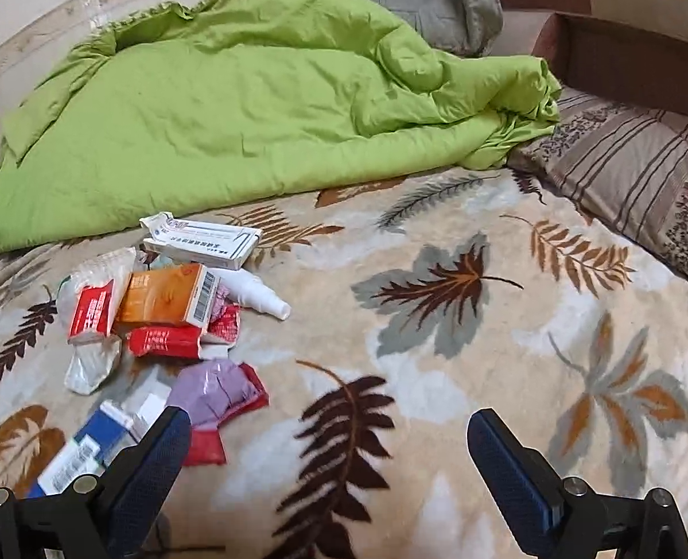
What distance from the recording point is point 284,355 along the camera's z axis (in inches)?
9.96

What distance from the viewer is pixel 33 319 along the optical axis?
0.993ft

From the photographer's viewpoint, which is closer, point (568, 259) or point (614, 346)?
point (614, 346)

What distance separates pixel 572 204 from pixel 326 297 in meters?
0.376

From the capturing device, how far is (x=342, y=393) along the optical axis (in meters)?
0.220

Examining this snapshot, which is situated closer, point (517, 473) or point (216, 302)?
point (517, 473)

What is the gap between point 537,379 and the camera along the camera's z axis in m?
0.208

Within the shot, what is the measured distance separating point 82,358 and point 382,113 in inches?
20.86

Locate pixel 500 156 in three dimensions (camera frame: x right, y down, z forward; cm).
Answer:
(25.8, -20.6, 51.8)

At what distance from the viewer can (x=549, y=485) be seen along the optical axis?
64mm

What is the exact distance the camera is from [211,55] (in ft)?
1.875

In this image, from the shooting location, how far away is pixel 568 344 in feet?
0.749

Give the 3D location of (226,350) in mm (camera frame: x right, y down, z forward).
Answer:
(-90, 54, 255)

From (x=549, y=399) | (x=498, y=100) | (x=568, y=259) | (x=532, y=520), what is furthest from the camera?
(x=498, y=100)

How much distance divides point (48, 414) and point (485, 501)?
1.083 ft

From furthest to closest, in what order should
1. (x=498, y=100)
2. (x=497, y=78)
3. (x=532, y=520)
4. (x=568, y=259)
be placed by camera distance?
1. (x=498, y=100)
2. (x=497, y=78)
3. (x=568, y=259)
4. (x=532, y=520)

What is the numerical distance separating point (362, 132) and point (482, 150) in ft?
0.655

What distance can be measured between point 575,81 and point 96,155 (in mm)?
993

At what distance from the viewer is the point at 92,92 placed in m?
0.478

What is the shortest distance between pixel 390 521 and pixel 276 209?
39.5 centimetres

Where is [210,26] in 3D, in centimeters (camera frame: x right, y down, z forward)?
(-28.4, -57.0, 59.2)

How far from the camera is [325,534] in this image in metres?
0.141

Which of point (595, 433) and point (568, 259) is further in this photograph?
point (568, 259)
